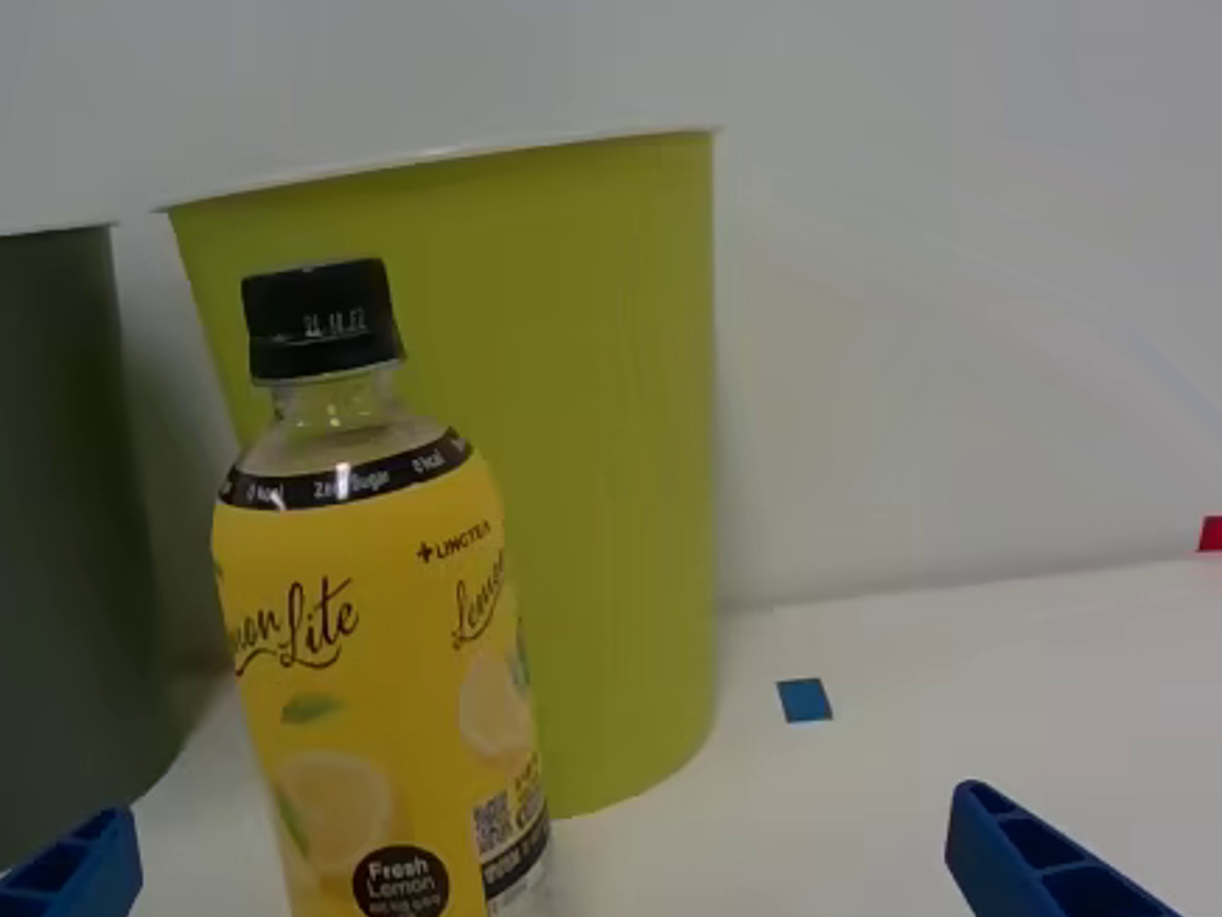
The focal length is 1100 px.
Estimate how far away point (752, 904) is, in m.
0.335
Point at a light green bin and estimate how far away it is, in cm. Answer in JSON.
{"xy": [592, 450], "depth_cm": 35.6}
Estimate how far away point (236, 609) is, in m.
0.222
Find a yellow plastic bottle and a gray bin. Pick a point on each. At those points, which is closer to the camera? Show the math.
Yellow plastic bottle: at (413, 814), depth ~ 22.5 cm
Gray bin: at (4, 562), depth ~ 39.3 cm
Depths: 22.5 < 39.3
Answer: yellow plastic bottle
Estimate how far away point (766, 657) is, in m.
0.499
